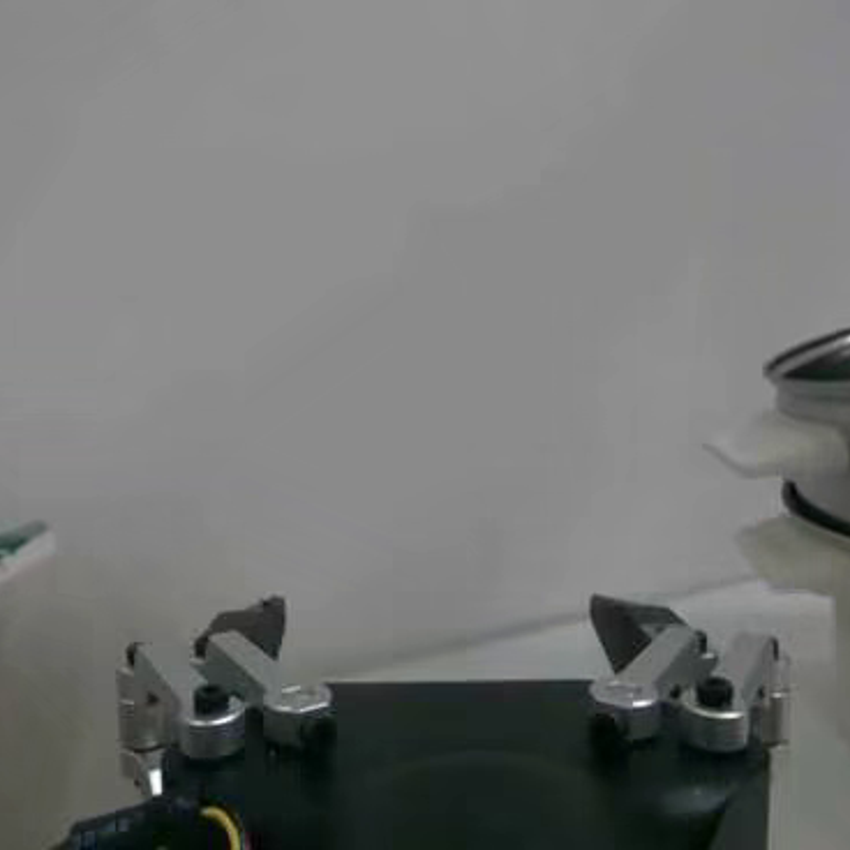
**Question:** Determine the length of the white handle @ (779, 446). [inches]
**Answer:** 2.7 in

